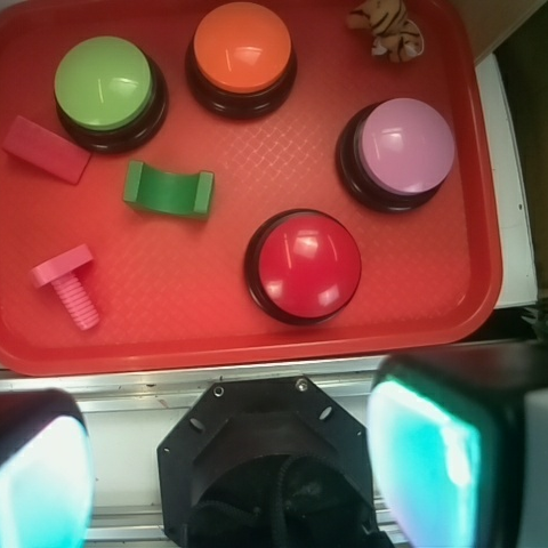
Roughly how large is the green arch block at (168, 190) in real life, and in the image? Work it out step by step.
Actual span ≈ 5.9 cm
Opposite edges: (125, 183), (211, 197)
Span in the image = √((211 − 125)² + (197 − 183)²) = 87 px
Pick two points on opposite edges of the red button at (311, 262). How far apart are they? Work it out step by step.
Actual span ≈ 8.1 cm
Opposite edges: (251, 292), (354, 241)
Span in the image = √((354 − 251)² + (292 − 241)²) = 115 px
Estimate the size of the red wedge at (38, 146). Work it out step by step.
Actual span ≈ 6.1 cm
Opposite edges: (8, 131), (83, 170)
Span in the image = √((83 − 8)² + (170 − 131)²) = 85 px
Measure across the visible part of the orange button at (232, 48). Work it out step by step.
Actual span ≈ 6.7 cm
Opposite edges: (193, 48), (291, 48)
Span in the image = 291 − 193 = 98 px
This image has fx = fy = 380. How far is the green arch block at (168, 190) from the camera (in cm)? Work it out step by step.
Distance = focal length × actual span / span in the image = 380 × 5.9 / 87 = 25.8 cm
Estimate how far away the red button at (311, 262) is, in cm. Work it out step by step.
Distance = focal length × actual span / span in the image = 380 × 8.1 / 115 = 26.8 cm
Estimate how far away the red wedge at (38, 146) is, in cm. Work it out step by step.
Distance = focal length × actual span / span in the image = 380 × 6.1 / 85 = 27.3 cm
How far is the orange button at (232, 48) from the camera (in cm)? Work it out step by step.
Distance = focal length × actual span / span in the image = 380 × 6.7 / 98 = 26.0 cm
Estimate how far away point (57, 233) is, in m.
0.285
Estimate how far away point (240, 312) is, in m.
0.284
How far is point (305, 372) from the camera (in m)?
0.277
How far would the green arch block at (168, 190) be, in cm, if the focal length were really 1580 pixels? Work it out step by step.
Distance = focal length × actual span / span in the image = 1580 × 5.9 / 87 = 107.1 cm
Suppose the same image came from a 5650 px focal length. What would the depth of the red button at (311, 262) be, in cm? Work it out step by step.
Distance = focal length × actual span / span in the image = 5650 × 8.1 / 115 = 398.0 cm
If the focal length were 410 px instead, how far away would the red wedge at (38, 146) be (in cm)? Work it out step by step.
Distance = focal length × actual span / span in the image = 410 × 6.1 / 85 = 29.4 cm
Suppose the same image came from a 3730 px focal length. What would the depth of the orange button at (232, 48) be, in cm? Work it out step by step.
Distance = focal length × actual span / span in the image = 3730 × 6.7 / 98 = 255.0 cm
